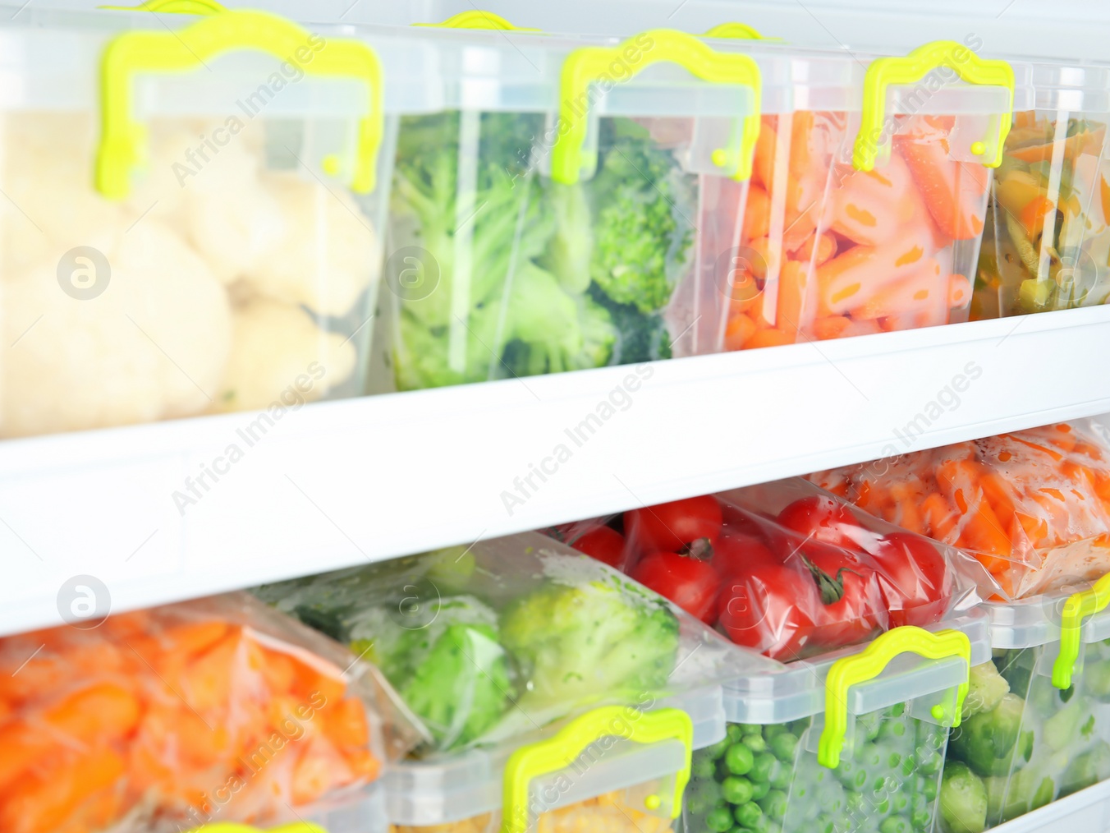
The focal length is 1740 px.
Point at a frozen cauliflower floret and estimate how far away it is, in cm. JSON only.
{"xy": [287, 241], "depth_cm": 50.1}
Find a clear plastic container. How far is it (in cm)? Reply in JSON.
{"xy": [564, 204], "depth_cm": 55.8}
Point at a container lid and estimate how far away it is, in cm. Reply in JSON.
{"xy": [554, 788], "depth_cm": 58.5}
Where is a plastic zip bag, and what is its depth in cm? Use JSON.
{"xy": [1029, 503], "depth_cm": 75.1}
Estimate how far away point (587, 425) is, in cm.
54.6
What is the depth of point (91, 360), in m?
0.472
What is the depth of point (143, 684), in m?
0.520
